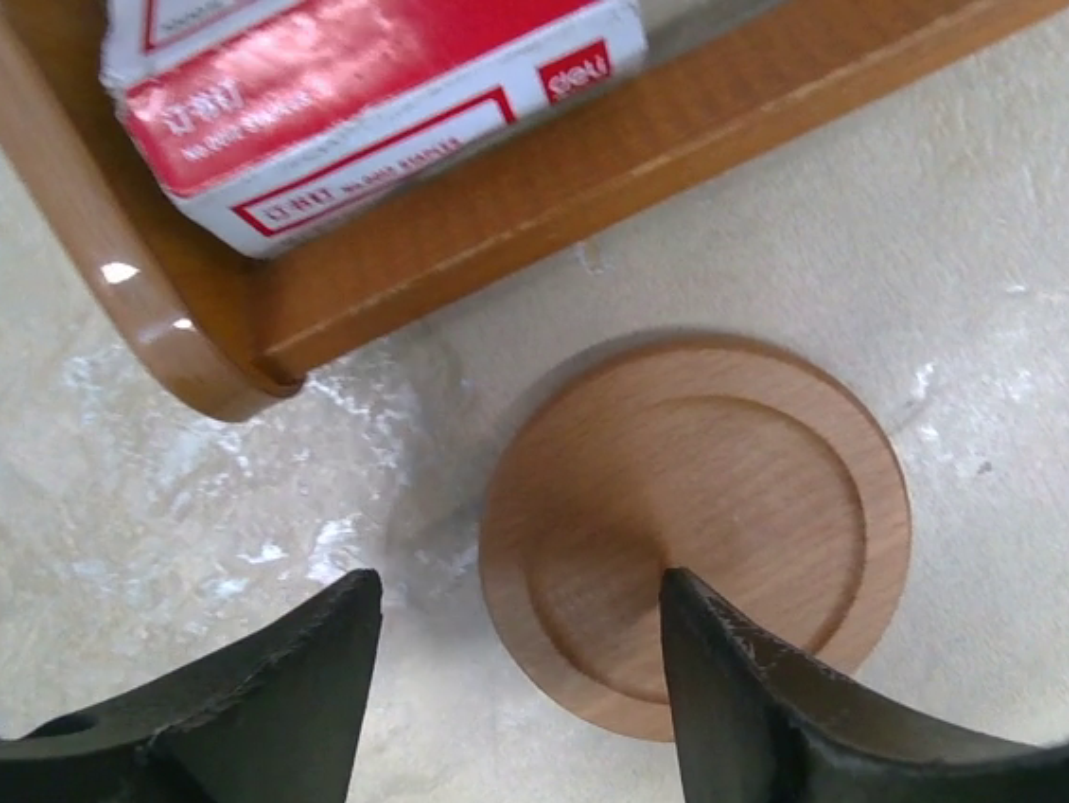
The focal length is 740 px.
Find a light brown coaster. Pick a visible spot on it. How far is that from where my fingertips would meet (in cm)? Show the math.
Where the fingertips would meet: pixel (519, 585), depth ≈ 14.8 cm
Light brown coaster: pixel (699, 521), depth ≈ 15.2 cm
Ahead = object depth − fingertip depth = 15.2 − 14.8 = 0.4 cm
Right of the fingertips ≈ 3.7 cm
Down from the fingertips ≈ -1.2 cm
Total distance = √(ahead² + right² + down²) = √(0.4² + 3.7² + (-1.2)²) = 3.9 cm
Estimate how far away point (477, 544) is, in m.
0.153
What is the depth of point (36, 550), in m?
0.160
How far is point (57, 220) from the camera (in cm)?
10.0
